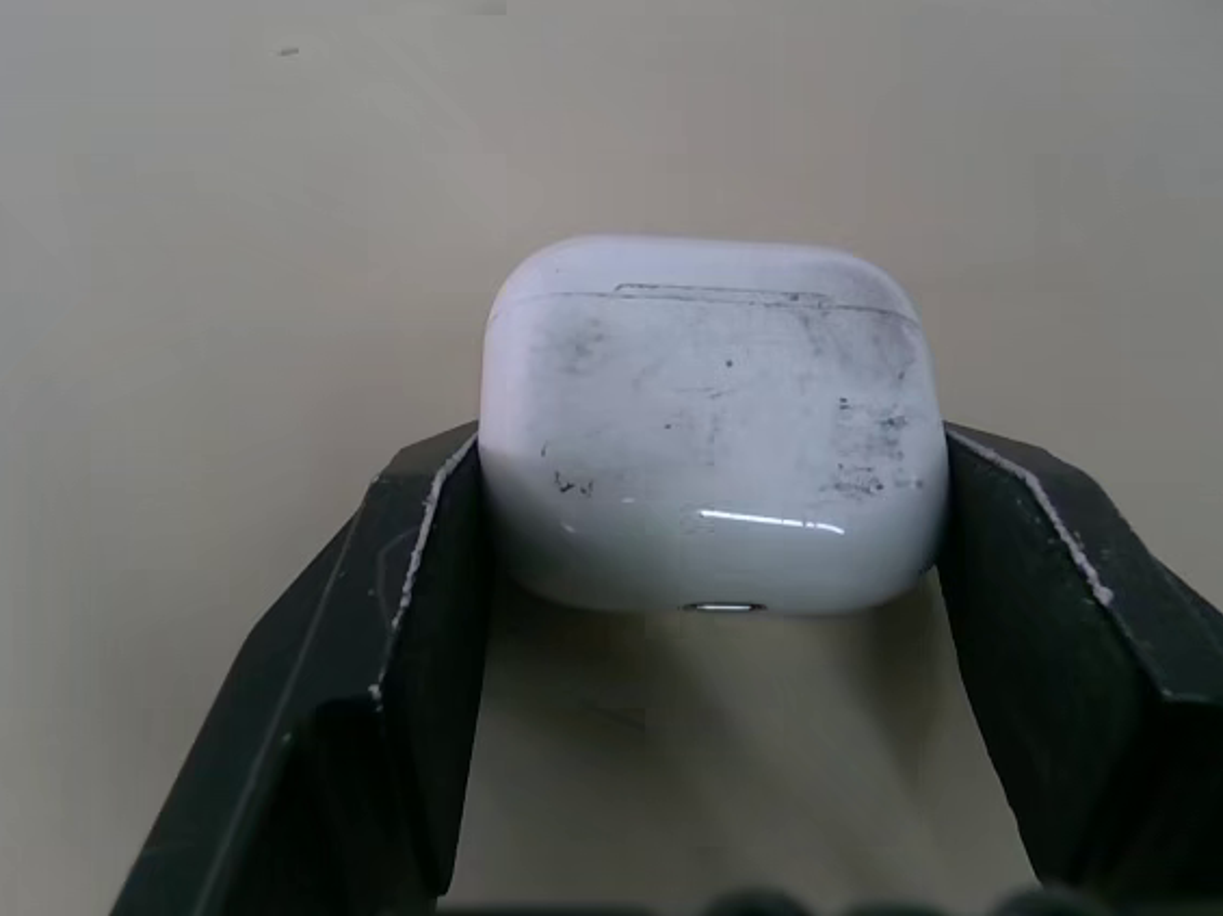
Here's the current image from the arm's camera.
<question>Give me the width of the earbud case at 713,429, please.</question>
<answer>Probably around 4.7 centimeters.</answer>
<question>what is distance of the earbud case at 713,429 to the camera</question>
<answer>Approximately 8.3 centimeters.</answer>
